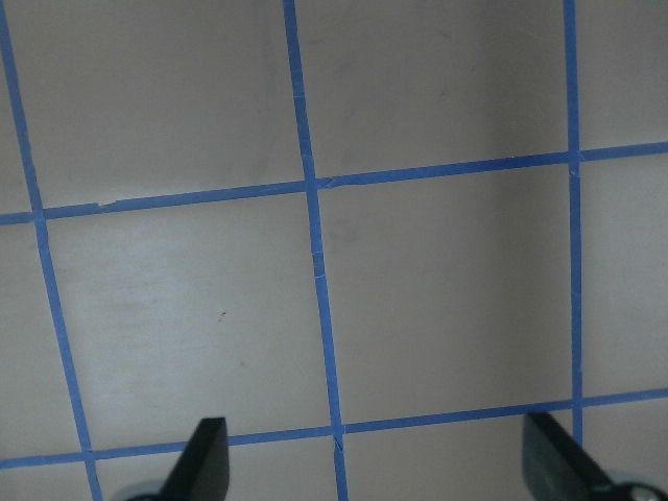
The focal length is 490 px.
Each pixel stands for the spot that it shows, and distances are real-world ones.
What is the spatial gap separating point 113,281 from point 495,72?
1.294 feet

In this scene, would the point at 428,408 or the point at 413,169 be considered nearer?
the point at 413,169

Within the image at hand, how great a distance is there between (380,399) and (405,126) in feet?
0.857

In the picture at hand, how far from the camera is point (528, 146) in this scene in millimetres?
439

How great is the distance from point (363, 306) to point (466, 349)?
109mm

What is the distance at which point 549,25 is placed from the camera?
1.385ft

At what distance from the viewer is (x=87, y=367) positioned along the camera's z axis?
0.464m

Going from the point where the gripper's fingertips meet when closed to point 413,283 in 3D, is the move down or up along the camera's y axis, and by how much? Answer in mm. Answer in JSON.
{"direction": "up", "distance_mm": 27}

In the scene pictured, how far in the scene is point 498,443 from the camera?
0.488m

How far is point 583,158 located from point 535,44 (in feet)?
0.363

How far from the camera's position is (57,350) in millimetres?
460

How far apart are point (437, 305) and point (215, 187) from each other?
234 mm

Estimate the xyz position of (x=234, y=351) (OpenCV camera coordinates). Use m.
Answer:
(-0.098, 0.097, 0.465)

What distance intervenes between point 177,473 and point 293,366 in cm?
36.1

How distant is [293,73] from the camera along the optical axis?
424mm

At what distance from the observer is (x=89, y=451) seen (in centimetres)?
47.9

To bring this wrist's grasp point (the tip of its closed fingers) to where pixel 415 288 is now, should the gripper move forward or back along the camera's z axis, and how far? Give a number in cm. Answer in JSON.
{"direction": "forward", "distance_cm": 29.9}

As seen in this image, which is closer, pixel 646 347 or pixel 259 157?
pixel 259 157

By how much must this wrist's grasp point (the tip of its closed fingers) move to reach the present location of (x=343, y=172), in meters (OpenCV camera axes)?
(-0.005, -0.128, 0.279)

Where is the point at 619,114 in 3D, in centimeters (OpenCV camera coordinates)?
(25.6, -12.3, 43.6)

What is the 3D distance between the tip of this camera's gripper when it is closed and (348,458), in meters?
0.361

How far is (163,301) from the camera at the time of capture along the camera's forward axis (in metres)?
0.455

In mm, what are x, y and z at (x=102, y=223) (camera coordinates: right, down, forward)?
(-212, -24, 442)

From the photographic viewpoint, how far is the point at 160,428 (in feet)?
1.564
